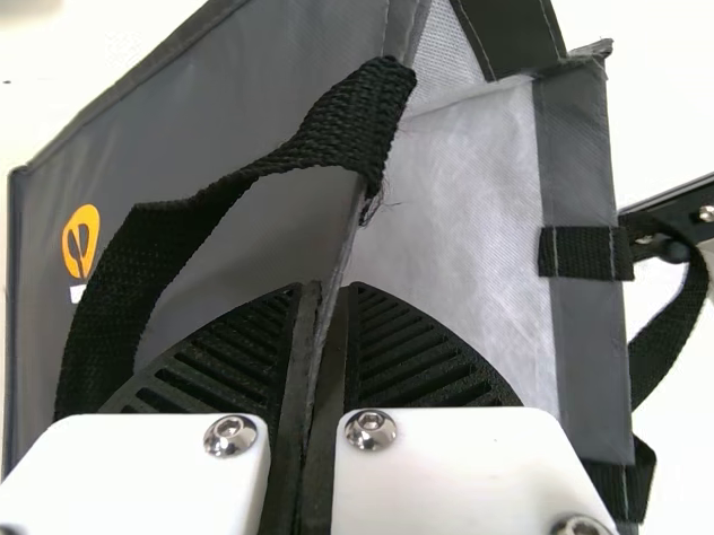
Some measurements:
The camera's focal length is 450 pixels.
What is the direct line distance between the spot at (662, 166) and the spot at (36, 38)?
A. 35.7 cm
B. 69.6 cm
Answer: B. 69.6 cm
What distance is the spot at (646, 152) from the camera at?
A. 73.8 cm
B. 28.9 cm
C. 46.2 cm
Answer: C. 46.2 cm
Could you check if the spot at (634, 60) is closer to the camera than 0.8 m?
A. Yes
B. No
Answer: A. Yes
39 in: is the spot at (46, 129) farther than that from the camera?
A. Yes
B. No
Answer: B. No
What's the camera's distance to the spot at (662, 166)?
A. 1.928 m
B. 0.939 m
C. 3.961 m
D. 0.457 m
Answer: D. 0.457 m
